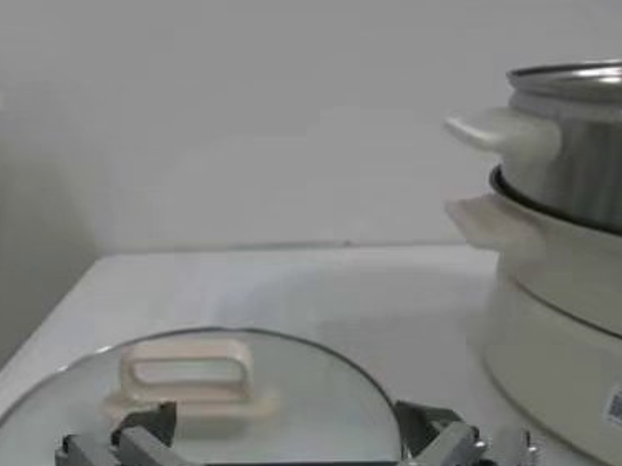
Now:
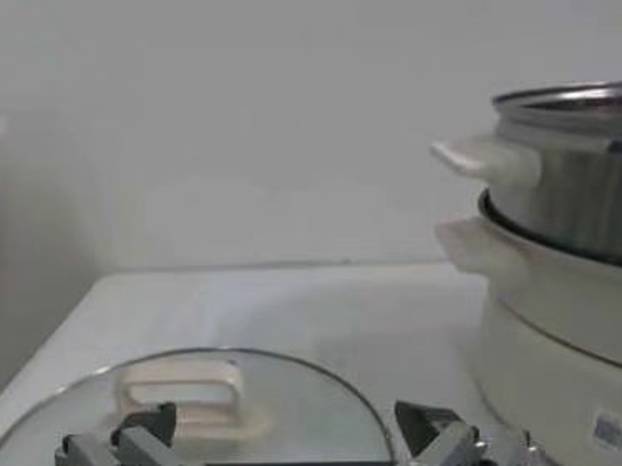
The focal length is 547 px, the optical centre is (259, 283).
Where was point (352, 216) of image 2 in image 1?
[355, 196]
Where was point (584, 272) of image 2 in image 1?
[603, 247]
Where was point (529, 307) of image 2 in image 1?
[543, 284]
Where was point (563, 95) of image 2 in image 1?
[580, 72]
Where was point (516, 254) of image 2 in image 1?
[531, 229]
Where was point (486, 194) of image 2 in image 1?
[498, 171]
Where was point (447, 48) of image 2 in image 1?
[454, 24]
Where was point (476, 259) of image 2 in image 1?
[490, 235]
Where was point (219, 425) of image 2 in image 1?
[228, 402]
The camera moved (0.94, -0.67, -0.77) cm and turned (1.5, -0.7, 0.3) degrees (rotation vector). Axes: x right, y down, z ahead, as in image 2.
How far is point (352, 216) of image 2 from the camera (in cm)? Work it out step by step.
Match in image 1: (355, 196)
Lens distortion: small
With the camera's turn undone = (355, 196) rotated by (-1.5, 0.7, -0.3) degrees = (361, 210)
Shift in x = 361 - 352 = 9 px, too small to triangulate
Depth ≈ 67.4 cm
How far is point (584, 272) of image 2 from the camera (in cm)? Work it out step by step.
Match in image 1: (603, 247)
Lens distortion: small
With the camera's turn undone = (603, 247) rotated by (-1.5, 0.7, -0.3) degrees = (612, 259)
Shift in x = 612 - 584 = 28 px
Pixels from centre = 612 - 259 = 353 px
Depth = (focal length · move right - pixels from centre · move ahead) / shift = (547 · 0.94 - 353 · (-0.77)) / 28 = (514.18 - (-271.81)) / 28 = 785.99 / 28 = 28.1 cm
